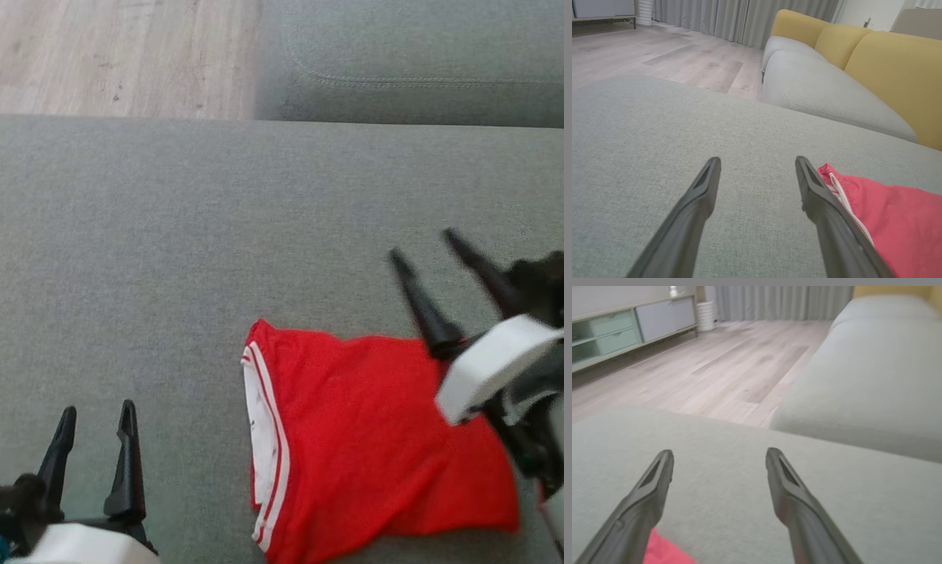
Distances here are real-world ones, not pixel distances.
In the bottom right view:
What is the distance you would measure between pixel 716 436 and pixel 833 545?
1.185 ft

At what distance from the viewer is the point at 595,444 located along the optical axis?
1.302 ft

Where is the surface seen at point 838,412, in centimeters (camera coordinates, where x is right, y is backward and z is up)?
(17.3, -53.9, 2.7)

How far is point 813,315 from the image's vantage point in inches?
133.05

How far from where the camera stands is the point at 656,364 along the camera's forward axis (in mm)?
2090

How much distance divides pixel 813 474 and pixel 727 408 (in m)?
1.030

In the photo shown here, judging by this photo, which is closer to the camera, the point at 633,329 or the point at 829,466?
the point at 829,466

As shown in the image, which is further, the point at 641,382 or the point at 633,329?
the point at 633,329

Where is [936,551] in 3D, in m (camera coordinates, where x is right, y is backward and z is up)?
(0.166, -0.231, -0.118)

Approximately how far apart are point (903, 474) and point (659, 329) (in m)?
2.555

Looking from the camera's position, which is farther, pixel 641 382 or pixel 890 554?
pixel 641 382

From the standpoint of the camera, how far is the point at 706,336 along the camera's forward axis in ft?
9.766

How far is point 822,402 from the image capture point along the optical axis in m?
0.567

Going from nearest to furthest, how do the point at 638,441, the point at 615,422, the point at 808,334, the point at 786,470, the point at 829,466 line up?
the point at 786,470, the point at 829,466, the point at 638,441, the point at 615,422, the point at 808,334

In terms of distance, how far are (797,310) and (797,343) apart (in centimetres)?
135.6

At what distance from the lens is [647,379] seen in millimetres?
1757

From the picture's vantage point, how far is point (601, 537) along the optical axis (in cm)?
5.6

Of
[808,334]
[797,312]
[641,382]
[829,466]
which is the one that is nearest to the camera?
[829,466]

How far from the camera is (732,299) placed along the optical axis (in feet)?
12.015

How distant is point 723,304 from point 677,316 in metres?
1.441

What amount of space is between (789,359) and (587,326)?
1.638m

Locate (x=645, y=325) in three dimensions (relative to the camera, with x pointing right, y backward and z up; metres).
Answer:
(-1.079, -2.143, 0.976)

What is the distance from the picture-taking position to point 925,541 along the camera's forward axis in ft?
0.789
